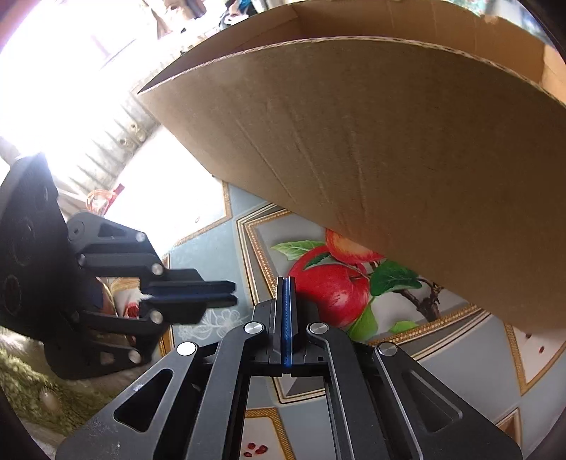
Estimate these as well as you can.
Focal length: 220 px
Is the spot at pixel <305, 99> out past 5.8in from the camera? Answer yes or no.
No
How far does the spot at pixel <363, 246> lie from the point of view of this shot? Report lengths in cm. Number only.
16.7
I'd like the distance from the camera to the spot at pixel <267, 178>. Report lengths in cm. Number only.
15.8
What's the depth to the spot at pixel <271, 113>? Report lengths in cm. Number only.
8.0
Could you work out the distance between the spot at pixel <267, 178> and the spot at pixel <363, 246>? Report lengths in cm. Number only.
9.1
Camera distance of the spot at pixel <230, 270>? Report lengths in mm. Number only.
198
